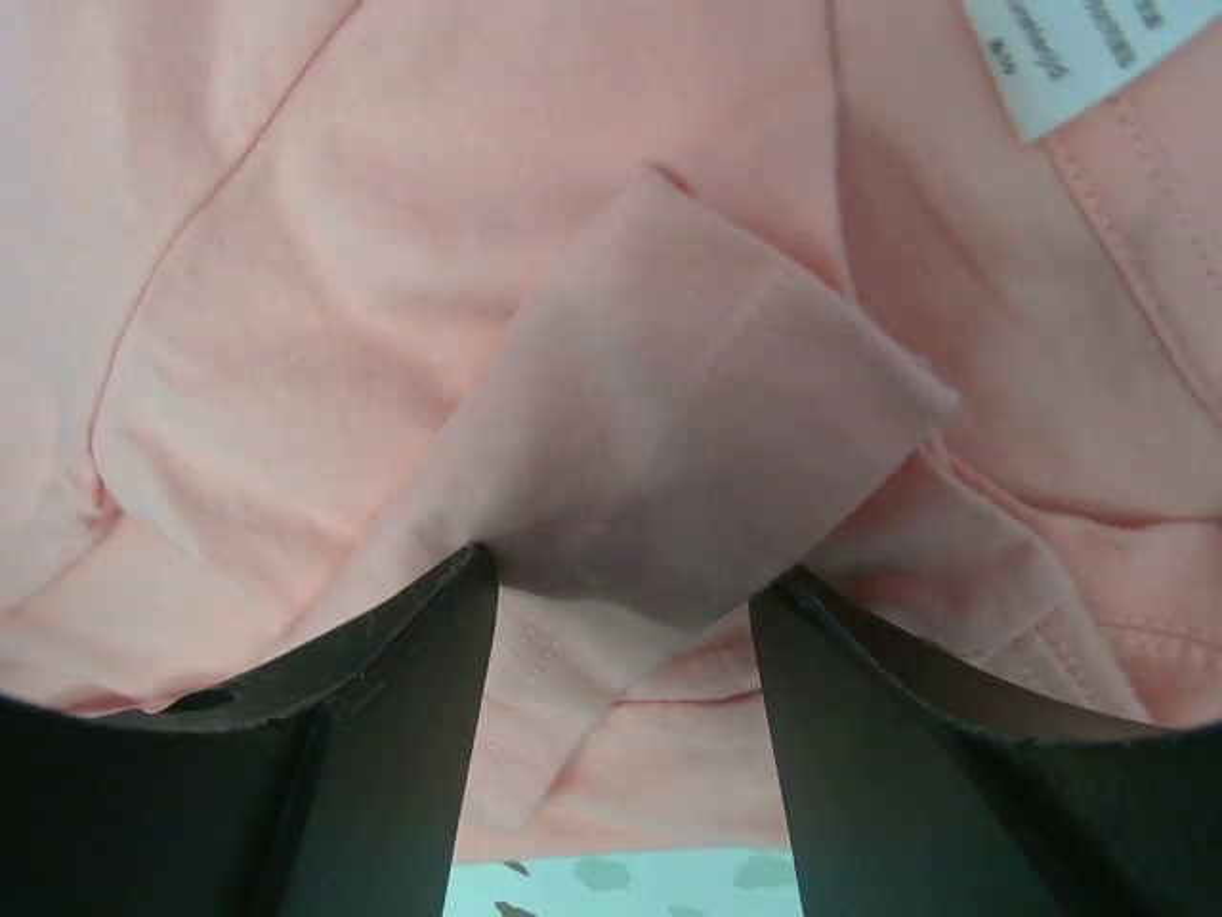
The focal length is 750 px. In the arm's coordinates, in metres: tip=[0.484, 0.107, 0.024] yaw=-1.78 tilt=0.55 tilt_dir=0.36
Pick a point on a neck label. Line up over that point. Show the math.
Neck label: pixel (1079, 58)
Spot straight below the gripper: (622, 555)
Gap right in the image ≈ 0.065 m
Gap up in the image ≈ 0.087 m
Image right, in the arm's axes = (cos(yaw), sin(yaw)) = (cos(-1.78), sin(-1.78)) = (-0.208, -0.978)
Image up, in the arm's axes = (-sin(yaw), cos(yaw)) = (0.978, -0.208)
Move = gap right × image right + gap up × image up = 0.065 × (-0.208, -0.978) + 0.087 × (0.978, -0.208) = (0.072, -0.082) m
New position = tip + move = (0.484, 0.107) + (0.072, -0.082) = (0.556, 0.025) m
Distance to move = √(0.072² + (-0.082)²) = 0.109 m
Lined up already (within 0.02 m)? 0.109 ≥ 0.02, so no
